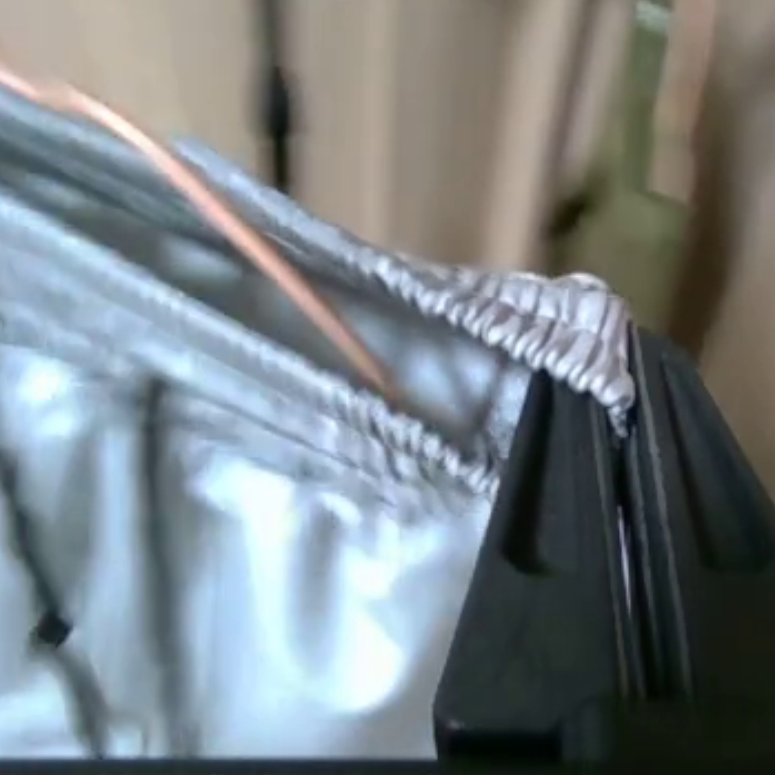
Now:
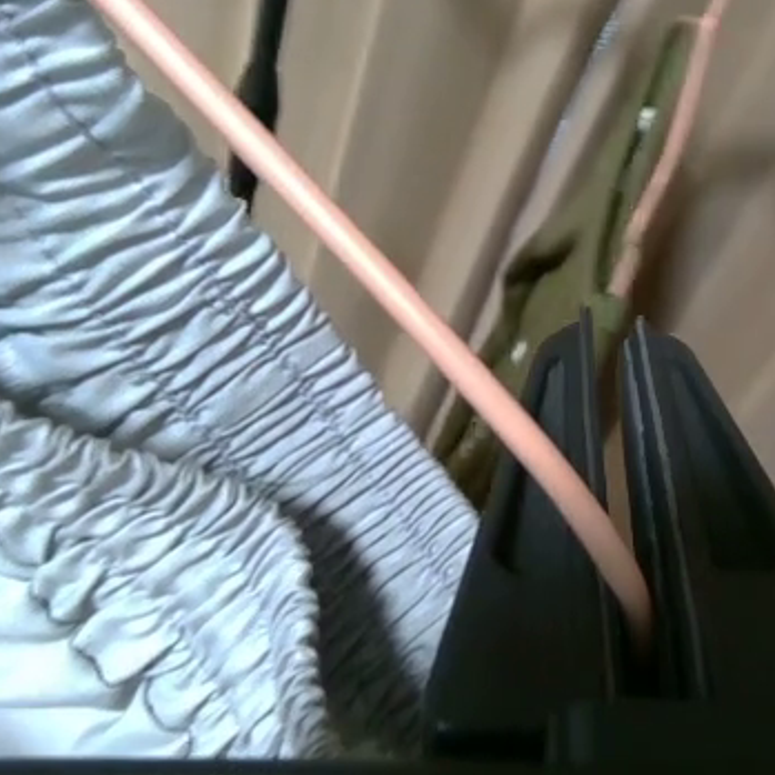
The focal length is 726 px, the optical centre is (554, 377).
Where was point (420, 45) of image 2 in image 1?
[429, 11]
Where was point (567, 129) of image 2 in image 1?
[591, 65]
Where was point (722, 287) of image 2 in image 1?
out of view
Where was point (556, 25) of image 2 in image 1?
out of view
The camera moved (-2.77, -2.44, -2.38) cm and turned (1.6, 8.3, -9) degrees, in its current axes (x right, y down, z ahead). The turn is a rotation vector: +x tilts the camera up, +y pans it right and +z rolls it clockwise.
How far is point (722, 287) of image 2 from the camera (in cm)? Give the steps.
In image 1: out of view, so can't triangulate
Depth by eye ≈ 63.4 cm
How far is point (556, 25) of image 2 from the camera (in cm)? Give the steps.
In image 1: out of view, so can't triangulate
Depth by eye ≈ 56.9 cm
